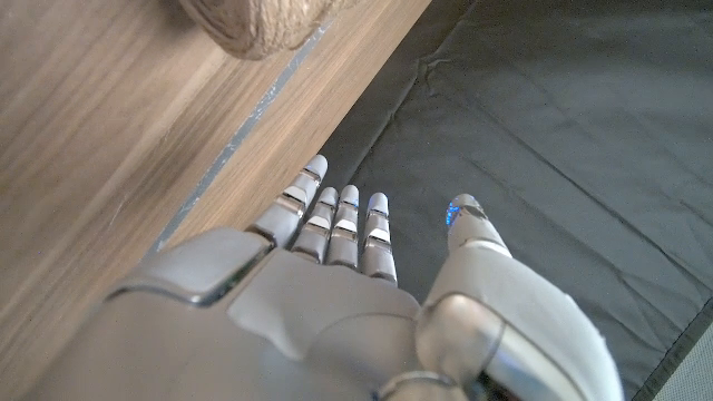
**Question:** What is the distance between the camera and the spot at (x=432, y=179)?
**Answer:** Looks like 51.3 cm.

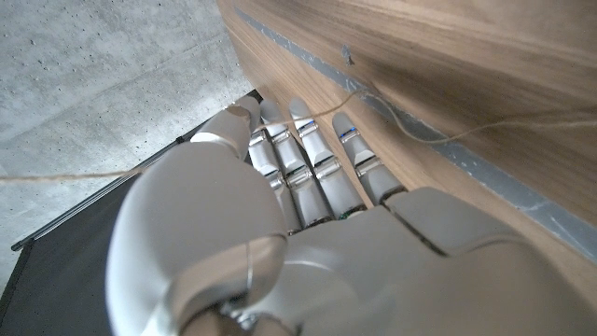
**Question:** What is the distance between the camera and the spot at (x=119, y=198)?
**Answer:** Looks like 67.7 cm.

